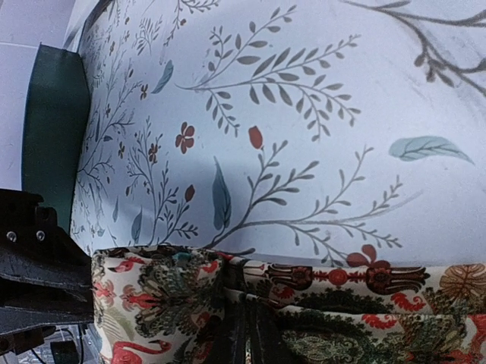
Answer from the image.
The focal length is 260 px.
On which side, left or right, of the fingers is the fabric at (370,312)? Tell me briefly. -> Right.
